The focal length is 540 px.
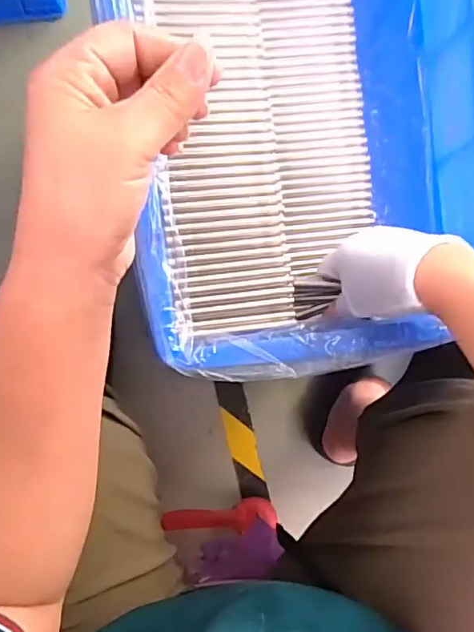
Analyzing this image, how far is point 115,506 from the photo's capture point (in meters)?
0.376

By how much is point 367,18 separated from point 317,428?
51.5 cm

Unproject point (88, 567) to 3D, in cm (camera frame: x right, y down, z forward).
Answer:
(-10.1, 17.2, 34.8)

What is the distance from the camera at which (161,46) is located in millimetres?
262

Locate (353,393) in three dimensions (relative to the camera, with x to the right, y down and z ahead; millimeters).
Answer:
(160, 112, 732)

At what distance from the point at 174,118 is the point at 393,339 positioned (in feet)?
0.797

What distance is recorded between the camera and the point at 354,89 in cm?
50.4

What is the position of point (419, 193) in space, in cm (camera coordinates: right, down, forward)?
(17.3, -11.1, 52.6)

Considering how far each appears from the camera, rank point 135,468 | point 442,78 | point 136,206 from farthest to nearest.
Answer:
1. point 442,78
2. point 135,468
3. point 136,206

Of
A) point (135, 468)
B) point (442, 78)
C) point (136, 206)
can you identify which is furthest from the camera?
point (442, 78)

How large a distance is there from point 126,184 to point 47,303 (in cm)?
6.2

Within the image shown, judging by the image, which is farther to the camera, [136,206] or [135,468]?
[135,468]

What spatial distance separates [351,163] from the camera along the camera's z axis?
498 mm

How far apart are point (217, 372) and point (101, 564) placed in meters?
0.157

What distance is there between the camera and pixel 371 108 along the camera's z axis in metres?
0.541

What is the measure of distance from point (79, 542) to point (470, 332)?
277 mm

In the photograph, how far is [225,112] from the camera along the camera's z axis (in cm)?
43.0

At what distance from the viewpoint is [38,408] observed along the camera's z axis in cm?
25.8

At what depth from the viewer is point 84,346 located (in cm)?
26.4

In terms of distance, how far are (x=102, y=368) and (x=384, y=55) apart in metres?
0.417

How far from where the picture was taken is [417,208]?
52.4 cm

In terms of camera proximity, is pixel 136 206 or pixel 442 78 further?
pixel 442 78
